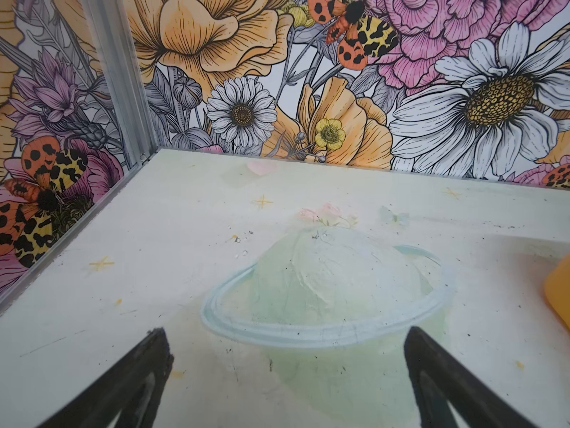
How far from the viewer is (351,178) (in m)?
0.417

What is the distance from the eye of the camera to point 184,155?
434mm

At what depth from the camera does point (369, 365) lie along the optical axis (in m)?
0.202

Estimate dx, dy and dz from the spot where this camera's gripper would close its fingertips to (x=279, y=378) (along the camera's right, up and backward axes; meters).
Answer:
(-0.006, -0.072, -0.096)

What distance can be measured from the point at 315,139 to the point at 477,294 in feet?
1.097

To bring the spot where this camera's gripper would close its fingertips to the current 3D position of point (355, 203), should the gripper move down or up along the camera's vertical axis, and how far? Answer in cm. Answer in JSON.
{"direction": "up", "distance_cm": 6.4}

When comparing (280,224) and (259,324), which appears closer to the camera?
(259,324)

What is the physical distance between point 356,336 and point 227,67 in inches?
16.40

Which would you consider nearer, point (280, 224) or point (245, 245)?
point (245, 245)

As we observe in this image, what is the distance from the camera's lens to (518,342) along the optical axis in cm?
22.4

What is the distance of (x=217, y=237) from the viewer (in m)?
0.303

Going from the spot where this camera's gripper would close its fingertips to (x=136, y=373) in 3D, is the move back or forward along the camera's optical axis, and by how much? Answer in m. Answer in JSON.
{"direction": "back", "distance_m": 0.018}

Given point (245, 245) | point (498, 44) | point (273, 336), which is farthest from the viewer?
point (498, 44)

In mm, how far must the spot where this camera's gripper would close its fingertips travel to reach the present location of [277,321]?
137

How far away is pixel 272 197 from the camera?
1.186ft

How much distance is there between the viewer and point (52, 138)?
315mm

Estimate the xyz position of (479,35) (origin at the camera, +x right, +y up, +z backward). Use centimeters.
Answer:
(29.7, 25.4, -35.2)

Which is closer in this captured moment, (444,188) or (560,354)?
(560,354)

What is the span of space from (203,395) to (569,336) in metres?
0.342

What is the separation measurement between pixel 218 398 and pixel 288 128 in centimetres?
39.6

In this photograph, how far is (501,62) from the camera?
36.9 centimetres

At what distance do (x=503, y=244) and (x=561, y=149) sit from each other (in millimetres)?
294

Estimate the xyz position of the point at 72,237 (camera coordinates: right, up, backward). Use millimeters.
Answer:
(-257, -27, -295)

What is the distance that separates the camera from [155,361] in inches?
3.45

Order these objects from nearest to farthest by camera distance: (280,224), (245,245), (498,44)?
(245,245) → (280,224) → (498,44)

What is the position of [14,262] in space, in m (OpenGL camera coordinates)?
(-0.311, -0.052, -0.283)

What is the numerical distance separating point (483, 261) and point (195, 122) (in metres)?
0.502
